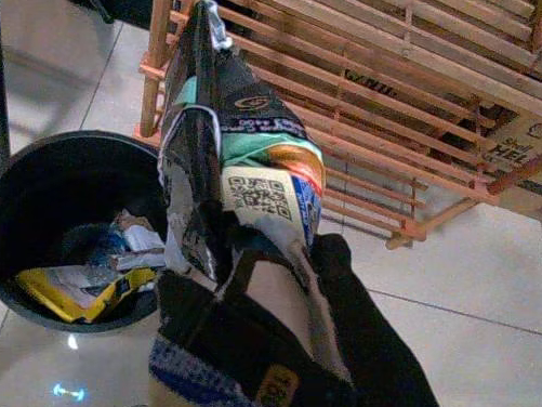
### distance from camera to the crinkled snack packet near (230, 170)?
Seen from the camera, the crinkled snack packet near (230, 170) lies at a depth of 4.0 in.

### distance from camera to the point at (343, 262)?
Seen from the camera, the point at (343, 262) lies at a depth of 3.5 in.

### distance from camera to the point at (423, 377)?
Seen from the camera, the point at (423, 377) lies at a depth of 2.8 in.

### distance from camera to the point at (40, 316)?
Seen from the camera, the point at (40, 316) lies at a depth of 17.7 in.

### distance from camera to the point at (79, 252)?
Seen from the camera, the point at (79, 252) lies at a depth of 27.4 in.

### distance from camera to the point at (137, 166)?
Seen from the camera, the point at (137, 166) lies at a depth of 23.6 in.

